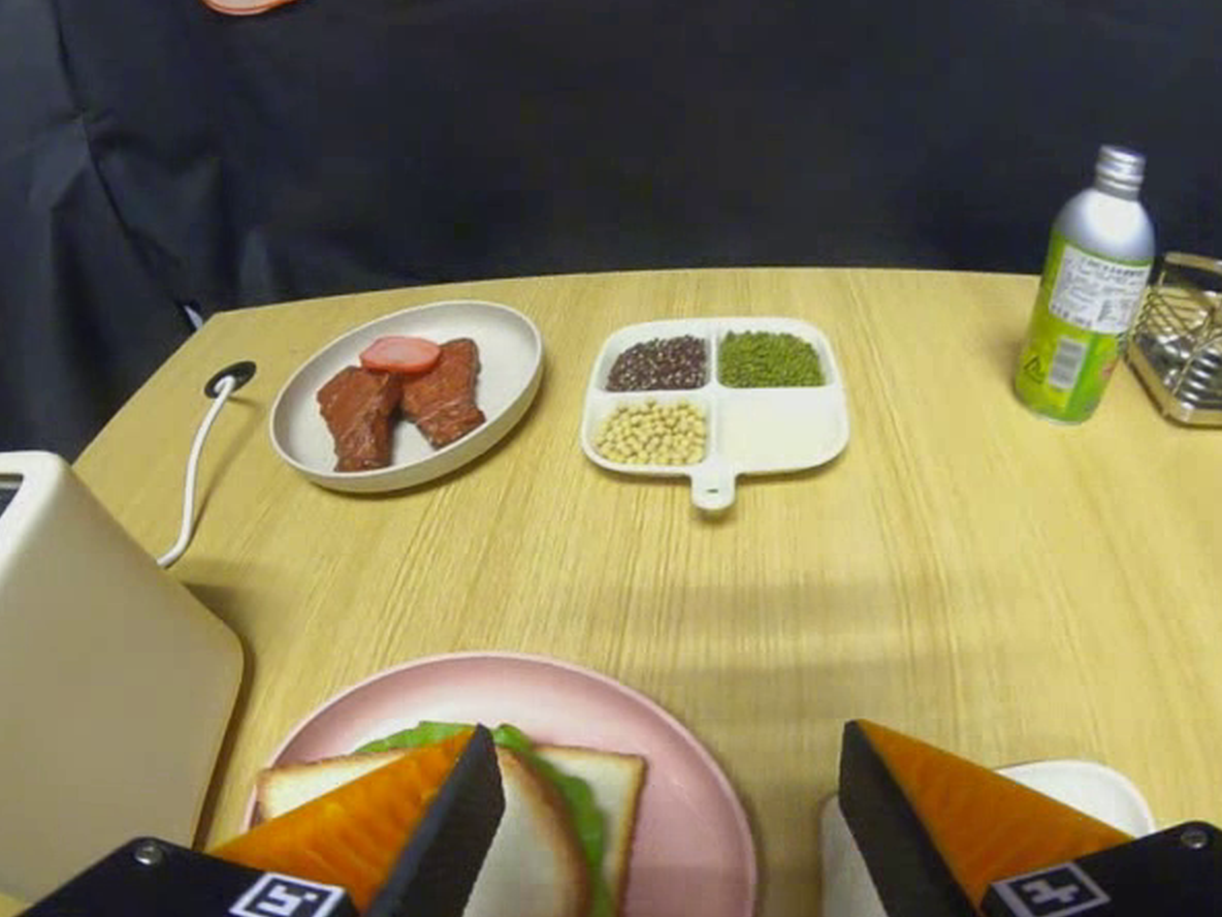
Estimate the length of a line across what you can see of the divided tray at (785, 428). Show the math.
True span ~ 16.4 cm
Edge pixels: (583, 415), (849, 415)
Apparent span = 849 - 583 = 266 px
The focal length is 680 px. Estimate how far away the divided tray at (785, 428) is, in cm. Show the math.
Distance = focal length * true span / apparent span = 680 * 16.4 / 266 = 41.9 cm
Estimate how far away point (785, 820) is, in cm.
23.2
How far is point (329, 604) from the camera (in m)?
0.328
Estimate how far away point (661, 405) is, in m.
0.416
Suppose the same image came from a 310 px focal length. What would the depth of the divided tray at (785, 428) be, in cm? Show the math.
Distance = focal length * true span / apparent span = 310 * 16.4 / 266 = 19.1 cm
